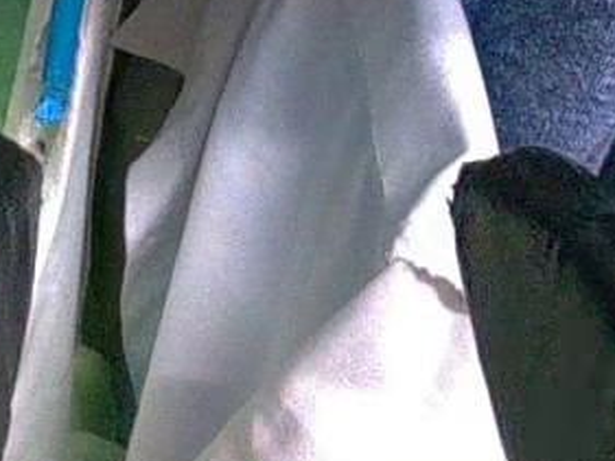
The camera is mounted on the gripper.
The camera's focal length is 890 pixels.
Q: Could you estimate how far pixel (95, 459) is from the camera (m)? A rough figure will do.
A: It's roughly 0.29 m from the lens.
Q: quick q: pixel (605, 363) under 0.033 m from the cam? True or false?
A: false
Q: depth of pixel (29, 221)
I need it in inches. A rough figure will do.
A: Maybe 4 in.
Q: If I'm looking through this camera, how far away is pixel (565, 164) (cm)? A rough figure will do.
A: Somewhere near 10 cm.
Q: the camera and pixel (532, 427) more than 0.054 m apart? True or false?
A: true
